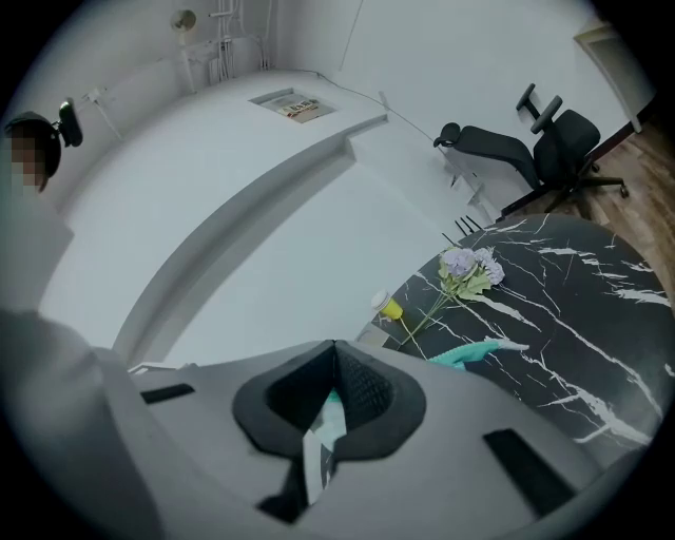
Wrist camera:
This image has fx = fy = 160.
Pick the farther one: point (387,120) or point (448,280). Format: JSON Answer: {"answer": "point (387,120)"}
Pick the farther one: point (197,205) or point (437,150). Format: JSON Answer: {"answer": "point (437,150)"}
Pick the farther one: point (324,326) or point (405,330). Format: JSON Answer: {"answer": "point (324,326)"}
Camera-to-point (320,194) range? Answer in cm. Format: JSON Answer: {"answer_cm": 81.1}
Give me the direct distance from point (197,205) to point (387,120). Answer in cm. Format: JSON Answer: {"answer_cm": 157.3}
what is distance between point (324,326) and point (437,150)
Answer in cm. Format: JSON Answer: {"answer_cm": 158.9}
